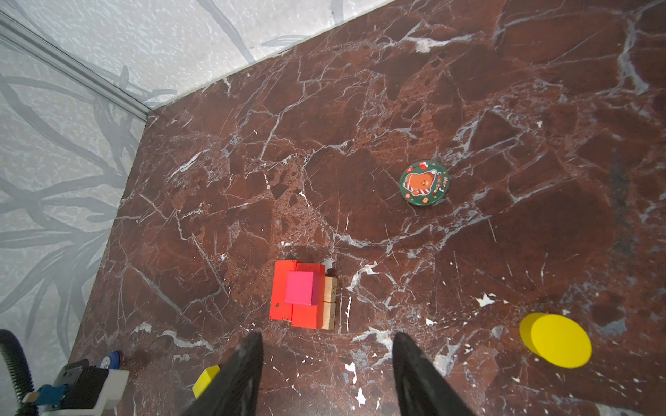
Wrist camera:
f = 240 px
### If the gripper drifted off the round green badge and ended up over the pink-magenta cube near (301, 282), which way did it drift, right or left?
left

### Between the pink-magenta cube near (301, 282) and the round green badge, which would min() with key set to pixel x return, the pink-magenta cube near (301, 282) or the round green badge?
the pink-magenta cube

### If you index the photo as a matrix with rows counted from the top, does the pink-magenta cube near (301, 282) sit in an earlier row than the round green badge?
no

